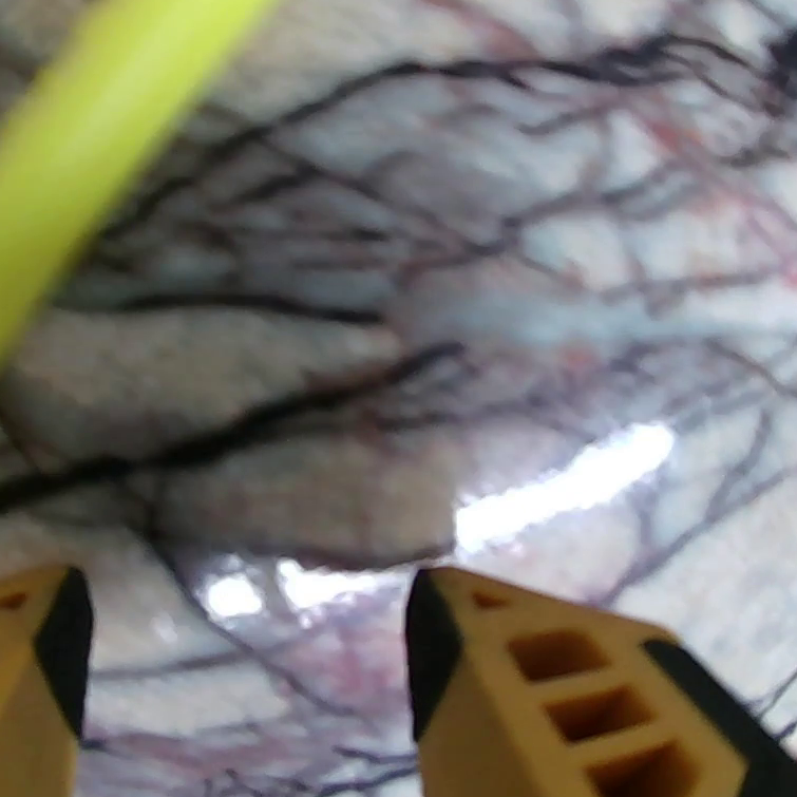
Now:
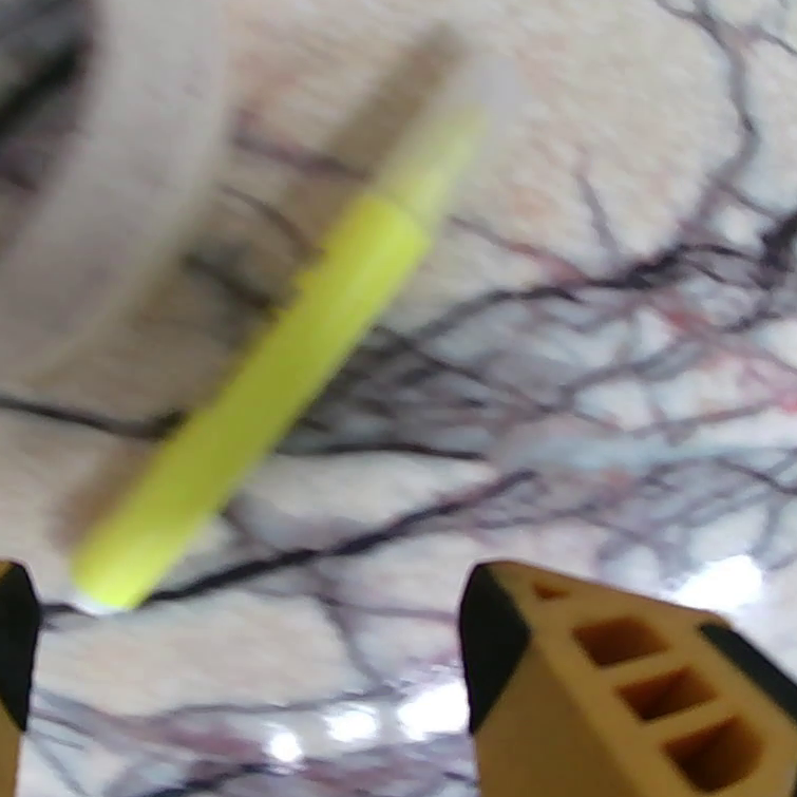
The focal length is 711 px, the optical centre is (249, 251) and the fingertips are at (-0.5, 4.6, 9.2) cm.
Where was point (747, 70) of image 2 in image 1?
out of view
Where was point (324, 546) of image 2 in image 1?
[140, 453]
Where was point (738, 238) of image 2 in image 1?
[740, 39]
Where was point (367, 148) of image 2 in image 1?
out of view
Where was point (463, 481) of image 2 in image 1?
[352, 357]
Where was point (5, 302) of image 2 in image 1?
out of view
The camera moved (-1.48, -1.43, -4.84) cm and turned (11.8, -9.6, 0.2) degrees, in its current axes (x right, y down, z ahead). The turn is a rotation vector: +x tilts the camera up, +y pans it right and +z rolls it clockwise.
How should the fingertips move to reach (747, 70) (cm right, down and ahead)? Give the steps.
Same point in image 1: out of view, so can't triangulate
Estimated depth ≈ 12.9 cm
Right of the camera ≈ 11.7 cm
Down from the camera ≈ -4.2 cm
Offset = (right, down, depth) - fingertips = (11.7, -4.2, 12.9) - (-0.5, 4.6, 9.2) = (12.2, -8.8, 3.7) cm
Between the fingers? no
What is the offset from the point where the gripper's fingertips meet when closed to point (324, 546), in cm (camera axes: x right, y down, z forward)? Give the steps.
Same point in image 1: (140, 453)
Lens distortion: too large to triangulate
Estimated depth ≈ 13.3 cm
Right of the camera ≈ 1.5 cm
Down from the camera ≈ 6.0 cm
Offset = (right, down, depth) - fingertips = (1.5, 6.0, 13.3) - (-0.5, 4.6, 9.2) = (2.0, 1.4, 4.1) cm
Between the fingers? no
